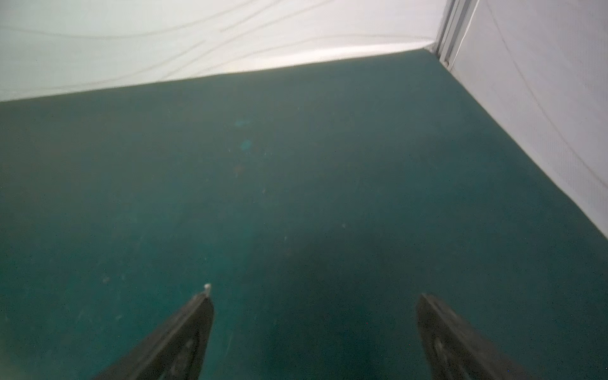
1. Is the spot at pixel (524,281) more in the foreground than the spot at pixel (67,171)? Answer yes or no.
Yes.
2. Is the spot at pixel (503,239) more in the foreground than the spot at pixel (555,51)? Answer yes or no.
Yes.
3. Is the spot at pixel (254,172) more in the foreground than the spot at pixel (104,89)? Answer yes or no.
Yes.
4. In this picture, how far from the camera is the spot at pixel (364,67), in cm? A rough figure will do.
37
5. What is the Euclidean distance between the spot at pixel (524,281) and the spot at pixel (104,89), in cm? A rough figure will do.
62
